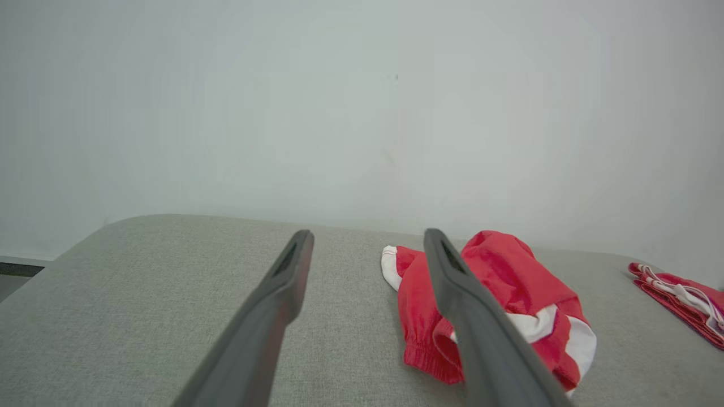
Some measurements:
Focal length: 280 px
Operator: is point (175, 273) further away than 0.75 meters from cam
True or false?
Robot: false
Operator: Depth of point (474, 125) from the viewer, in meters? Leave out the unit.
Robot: 0.61
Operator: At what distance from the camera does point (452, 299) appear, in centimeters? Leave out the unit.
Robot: 8
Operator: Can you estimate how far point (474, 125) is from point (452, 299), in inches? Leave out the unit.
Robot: 24
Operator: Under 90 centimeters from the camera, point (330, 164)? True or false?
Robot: true
